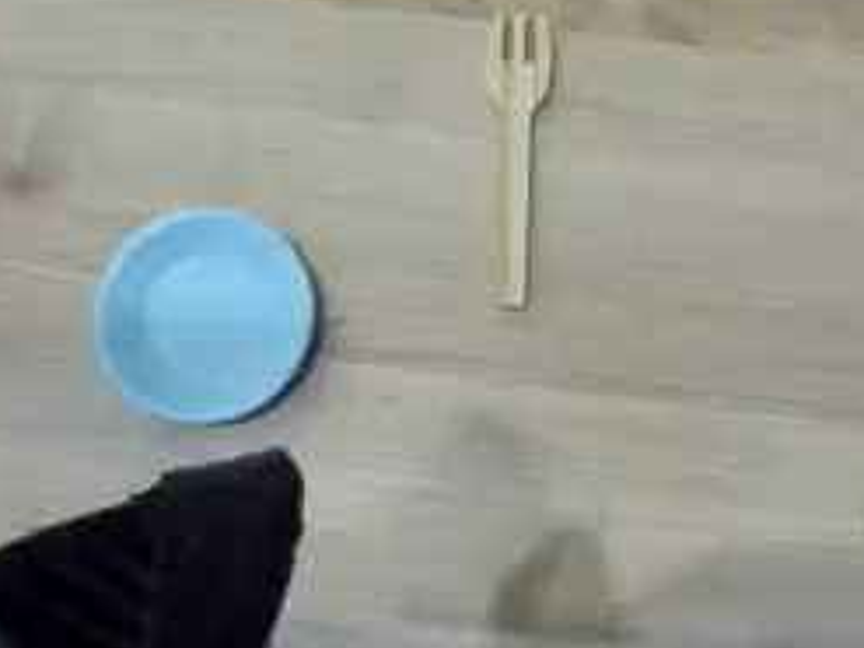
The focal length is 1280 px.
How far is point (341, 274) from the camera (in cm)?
47.1
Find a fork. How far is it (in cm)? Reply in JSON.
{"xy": [519, 57], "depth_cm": 47.8}
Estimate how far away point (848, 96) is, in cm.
47.8
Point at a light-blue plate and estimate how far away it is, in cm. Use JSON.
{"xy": [208, 299], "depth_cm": 46.4}
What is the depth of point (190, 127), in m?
0.480
